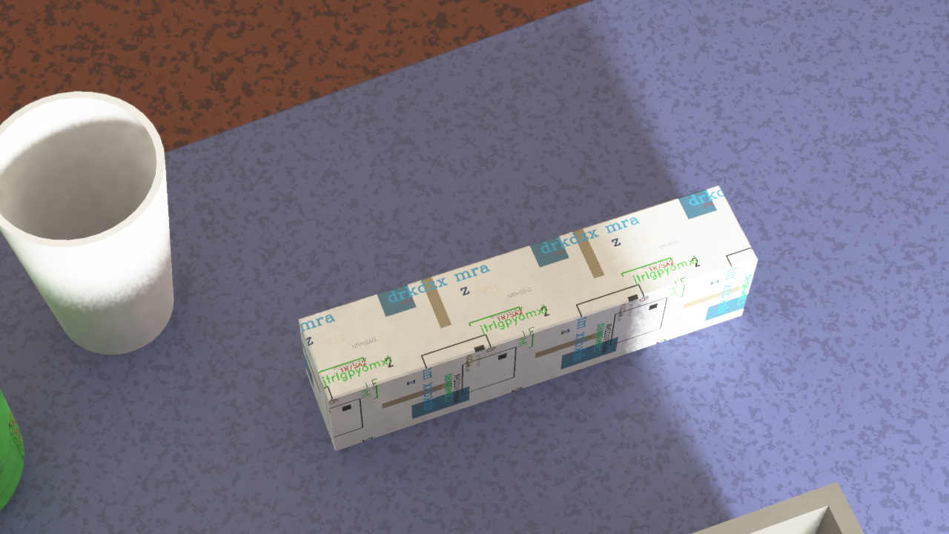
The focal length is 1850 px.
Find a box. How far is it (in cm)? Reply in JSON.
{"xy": [526, 316], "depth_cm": 72.2}
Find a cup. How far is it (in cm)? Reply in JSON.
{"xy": [84, 193], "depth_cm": 74.8}
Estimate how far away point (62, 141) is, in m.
0.720
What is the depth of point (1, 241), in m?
0.792
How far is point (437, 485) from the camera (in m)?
0.738
